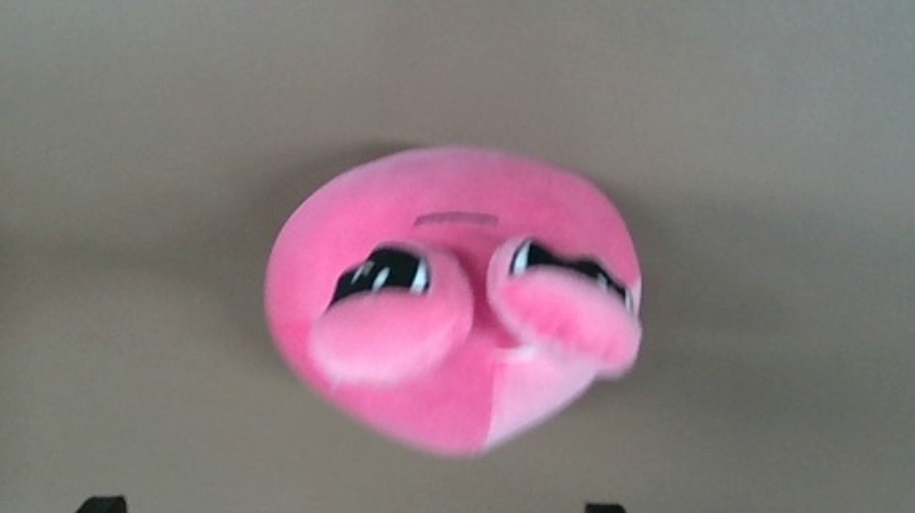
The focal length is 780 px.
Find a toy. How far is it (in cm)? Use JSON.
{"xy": [452, 296], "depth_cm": 26.7}
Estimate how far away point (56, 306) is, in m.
0.468
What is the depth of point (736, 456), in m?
0.488
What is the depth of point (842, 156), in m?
0.436
